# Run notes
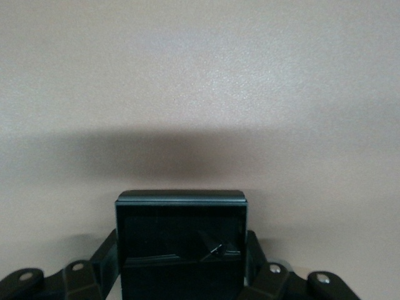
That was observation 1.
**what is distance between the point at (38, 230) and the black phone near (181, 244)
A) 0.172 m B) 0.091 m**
B

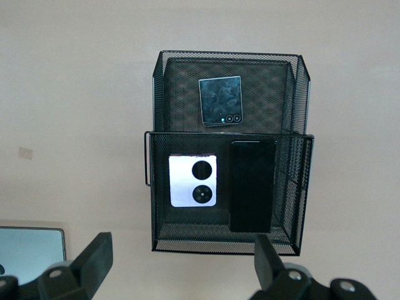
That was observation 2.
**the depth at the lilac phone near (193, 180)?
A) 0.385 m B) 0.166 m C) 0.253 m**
A

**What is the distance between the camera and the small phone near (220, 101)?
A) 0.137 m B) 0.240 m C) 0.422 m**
C

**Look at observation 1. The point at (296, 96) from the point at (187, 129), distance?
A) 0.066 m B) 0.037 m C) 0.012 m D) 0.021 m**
A

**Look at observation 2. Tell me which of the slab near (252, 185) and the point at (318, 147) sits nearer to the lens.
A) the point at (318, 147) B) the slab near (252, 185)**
B

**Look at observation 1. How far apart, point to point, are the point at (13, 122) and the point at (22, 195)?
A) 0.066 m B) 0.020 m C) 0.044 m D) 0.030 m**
C

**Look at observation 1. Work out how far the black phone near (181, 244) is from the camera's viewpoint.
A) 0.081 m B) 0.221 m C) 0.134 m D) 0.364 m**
C

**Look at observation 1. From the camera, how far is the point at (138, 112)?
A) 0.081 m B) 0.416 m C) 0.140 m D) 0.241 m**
C

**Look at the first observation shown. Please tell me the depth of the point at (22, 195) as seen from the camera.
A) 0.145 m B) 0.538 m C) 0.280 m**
A

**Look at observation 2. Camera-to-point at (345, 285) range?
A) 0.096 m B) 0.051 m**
A

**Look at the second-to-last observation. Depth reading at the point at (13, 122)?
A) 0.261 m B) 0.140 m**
B

